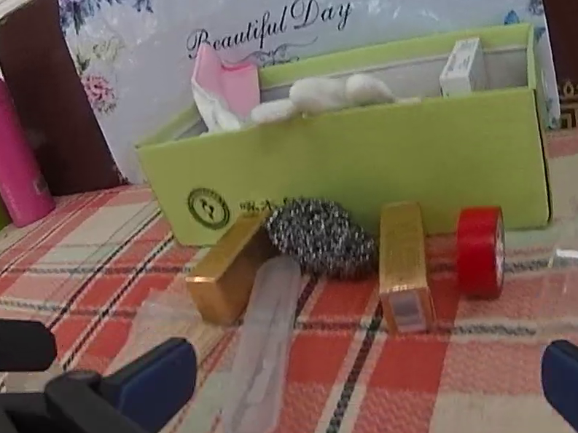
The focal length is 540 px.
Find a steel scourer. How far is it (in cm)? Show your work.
Position in the image: (322, 239)
Edge pixels: (316, 275), (328, 200)
Apparent size = √((328 − 316)² + (275 − 200)²) = 76 px
Physical size ≈ 4.5 cm
Distance = focal length × physical size / apparent size = 540 × 4.5 / 76 = 32.0 cm
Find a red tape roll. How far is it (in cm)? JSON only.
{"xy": [480, 253], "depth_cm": 25.9}
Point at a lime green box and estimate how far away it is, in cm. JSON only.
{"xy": [366, 169], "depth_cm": 32.5}
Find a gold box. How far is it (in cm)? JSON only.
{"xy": [227, 282], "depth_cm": 30.7}
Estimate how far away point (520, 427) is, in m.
0.204
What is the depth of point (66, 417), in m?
0.071
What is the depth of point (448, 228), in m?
0.333
